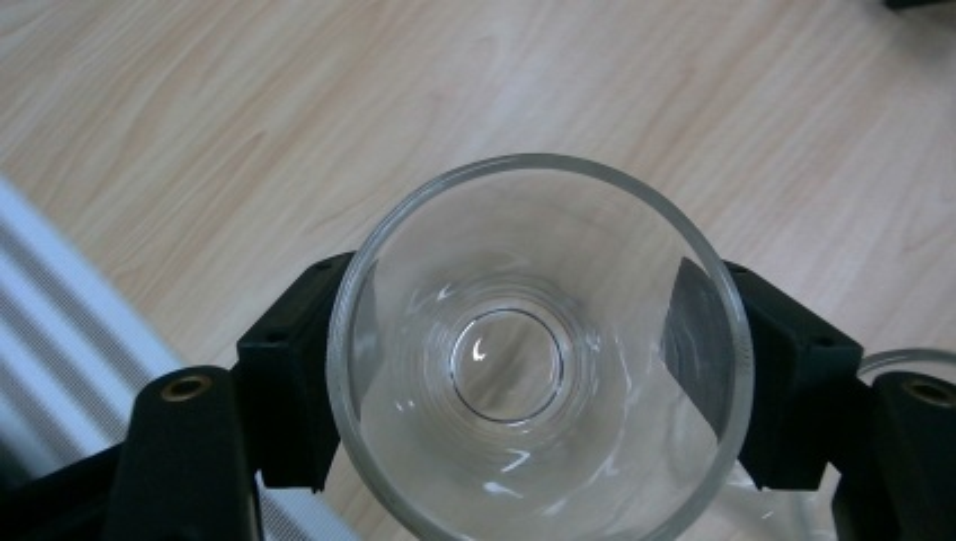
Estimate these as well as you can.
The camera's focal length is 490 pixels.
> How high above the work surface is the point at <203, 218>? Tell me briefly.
Relative to the work surface, the height of the point at <203, 218> is 0.0 centimeters.
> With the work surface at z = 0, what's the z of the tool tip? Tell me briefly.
The tool tip's height over the work surface is 11.4 centimeters.
